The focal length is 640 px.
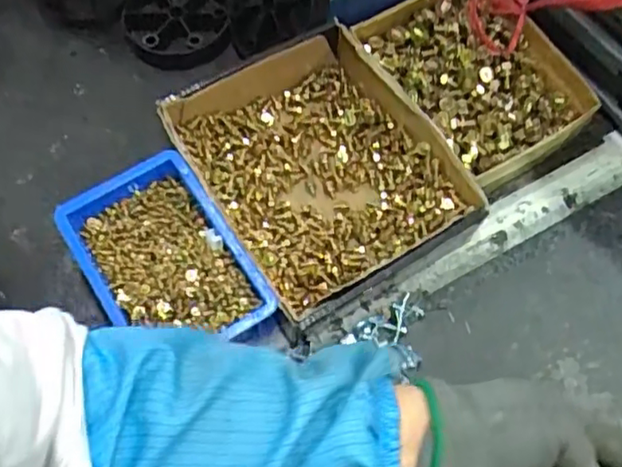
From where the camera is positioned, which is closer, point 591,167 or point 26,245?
point 26,245

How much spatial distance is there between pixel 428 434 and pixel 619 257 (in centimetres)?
26.4

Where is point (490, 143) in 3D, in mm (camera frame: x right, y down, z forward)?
(145, -73, 522)

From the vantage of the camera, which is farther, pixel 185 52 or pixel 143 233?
pixel 185 52

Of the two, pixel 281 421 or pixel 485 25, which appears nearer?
pixel 281 421

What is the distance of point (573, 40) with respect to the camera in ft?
1.805

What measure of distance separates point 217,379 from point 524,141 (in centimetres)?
33.7

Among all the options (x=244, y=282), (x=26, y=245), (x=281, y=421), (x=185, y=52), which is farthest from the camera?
(x=185, y=52)

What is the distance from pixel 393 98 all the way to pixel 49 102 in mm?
281

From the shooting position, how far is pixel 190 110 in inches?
18.93

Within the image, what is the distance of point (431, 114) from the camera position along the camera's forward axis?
0.532 metres

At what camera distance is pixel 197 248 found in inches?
17.26

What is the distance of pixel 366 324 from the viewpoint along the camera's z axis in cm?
46.3

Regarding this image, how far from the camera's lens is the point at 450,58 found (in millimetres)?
550

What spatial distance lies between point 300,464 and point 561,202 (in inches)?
13.23

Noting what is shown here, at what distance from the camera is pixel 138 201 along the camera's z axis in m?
0.459

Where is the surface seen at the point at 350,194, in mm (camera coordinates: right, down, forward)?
(31, -31, 507)

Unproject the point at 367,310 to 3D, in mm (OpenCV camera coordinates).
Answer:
(42, 57, 472)

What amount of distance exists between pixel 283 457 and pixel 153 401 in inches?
2.67

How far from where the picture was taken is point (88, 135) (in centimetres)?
51.5

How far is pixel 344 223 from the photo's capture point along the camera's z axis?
49.1 centimetres

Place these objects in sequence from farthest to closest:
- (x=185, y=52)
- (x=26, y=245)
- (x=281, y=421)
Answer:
(x=185, y=52) → (x=26, y=245) → (x=281, y=421)

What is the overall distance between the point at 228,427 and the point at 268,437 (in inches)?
0.81
